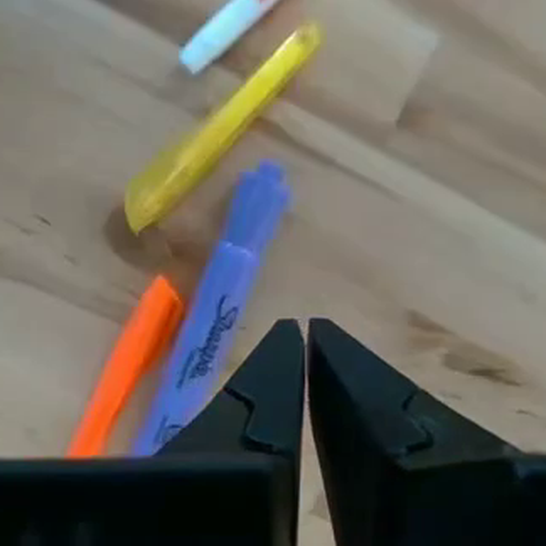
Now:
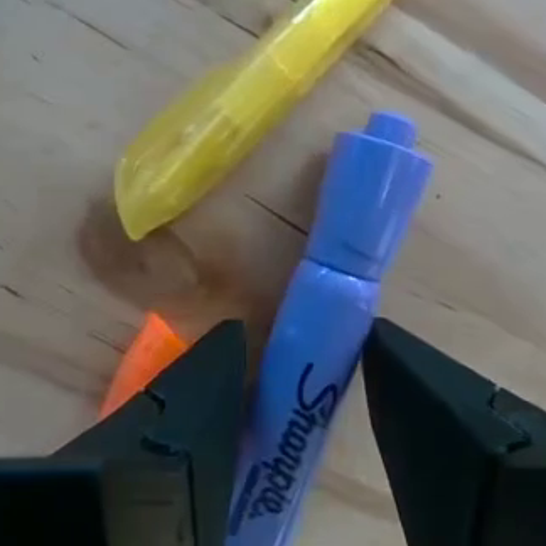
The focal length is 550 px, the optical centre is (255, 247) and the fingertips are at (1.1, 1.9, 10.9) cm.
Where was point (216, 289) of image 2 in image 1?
[182, 258]
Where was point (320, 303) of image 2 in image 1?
[229, 263]
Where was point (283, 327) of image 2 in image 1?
[209, 276]
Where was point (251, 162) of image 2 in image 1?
[199, 187]
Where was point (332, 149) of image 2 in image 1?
[236, 182]
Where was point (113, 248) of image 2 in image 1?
[124, 235]
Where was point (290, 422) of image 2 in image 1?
[212, 326]
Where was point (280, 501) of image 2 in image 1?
[206, 369]
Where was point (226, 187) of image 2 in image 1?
[186, 201]
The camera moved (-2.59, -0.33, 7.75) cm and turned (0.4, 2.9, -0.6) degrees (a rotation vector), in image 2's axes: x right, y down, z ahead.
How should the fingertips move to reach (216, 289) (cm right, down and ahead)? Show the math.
In image 1: (182, 258)
Lens distortion: small
Corrected for the turn = (182, 258) rotated by (-0.4, -2.9, 0.6) degrees = (153, 261)
Parallax in x = 153 − 216 = -63 px
Pixels from centre = 153 − 255 = -102 px
Depth = (focal length × move right − pixels from centre × move ahead) ÷ parallax = (550 × (-2.59) − (-102) × 7.75) ÷ (-63) = (-1424.5 − (-790.5)) ÷ (-63) = -634 ÷ (-63) = 10.1 cm
Right of the camera = (x − centre x) × depth ÷ focal length = (216 − 255) × 10.1 ÷ 550 = -0.7 cm
Down from the camera = (y − centre y) × depth ÷ focal length = (289 − 247) × 10.1 ÷ 550 = 0.8 cm
Offset = (right, down, depth) − fingertips = (-0.7, 0.8, 10.1) − (1.1, 1.9, 10.9) = (-1.8, -1.1, -0.8) cm
If I closed now, would that point be between the fingertips? maybe
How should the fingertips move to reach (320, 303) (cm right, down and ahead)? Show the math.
In image 1: (229, 263)
Lens distortion: small
Corrected for the turn = (229, 263) rotated by (-0.4, -2.9, 0.6) degrees = (201, 266)
Parallax in x = 201 − 320 = -119 px
Pixels from centre = 201 − 255 = -54 px
Depth = (focal length × move right − pixels from centre × move ahead) ÷ parallax = (550 × (-2.59) − (-54) × 7.75) ÷ (-119) = (-1424.5 − (-418.5)) ÷ (-119) = -1006 ÷ (-119) = 8.5 cm
Right of the camera = (x − centre x) × depth ÷ focal length = (320 − 255) × 8.5 ÷ 550 = 1.0 cm
Down from the camera = (y − centre y) × depth ÷ focal length = (303 − 247) × 8.5 ÷ 550 = 0.9 cm
Offset = (right, down, depth) − fingertips = (1.0, 0.9, 8.5) − (1.1, 1.9, 10.9) = (-0.1, -1.0, -2.4) cm
If I closed now, would that point be between the fingertips? no
